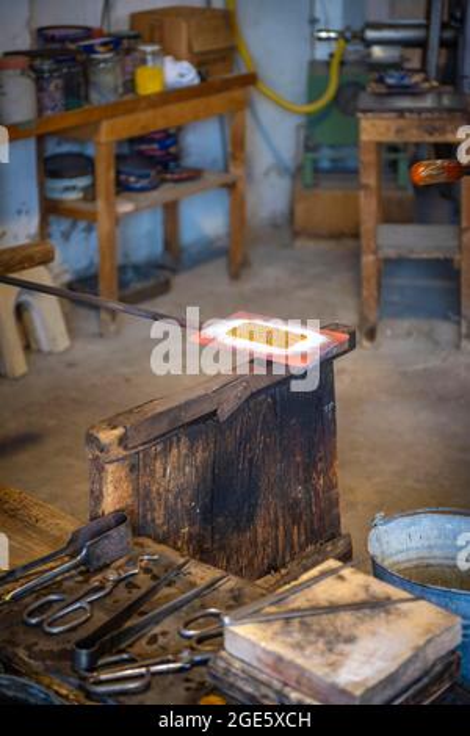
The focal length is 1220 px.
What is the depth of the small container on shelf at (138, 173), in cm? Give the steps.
Opposite edges: (116, 174), (158, 174)
Physical size across the view ~ 20.3 cm
Size in pixels = 158 - 116 = 42 px
Depth = focal length * physical size / size in pixels = 1220 * 20.3 / 42 = 589.7 cm
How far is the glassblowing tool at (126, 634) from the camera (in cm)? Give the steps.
Opposite edges: (78, 671), (222, 574)
Physical size across the view ~ 32.2 cm
Size in pixels = sqrt((222 - 78)**2 + (671 - 574)**2) = 174 px
Depth = focal length * physical size / size in pixels = 1220 * 32.2 / 174 = 225.8 cm
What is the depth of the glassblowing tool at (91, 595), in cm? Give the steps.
Opposite edges: (23, 615), (158, 559)
Physical size across the view ~ 28.3 cm
Size in pixels = sqrt((158 - 23)**2 + (615 - 559)**2) = 146 px
Depth = focal length * physical size / size in pixels = 1220 * 28.3 / 146 = 236.5 cm
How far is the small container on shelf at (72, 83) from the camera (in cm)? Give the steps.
Opposite edges: (70, 49), (79, 108)
Physical size across the view ~ 25.8 cm
Size in pixels = sqrt((79 - 70)**2 + (108 - 49)**2) = 60 px
Depth = focal length * physical size / size in pixels = 1220 * 25.8 / 60 = 524.6 cm
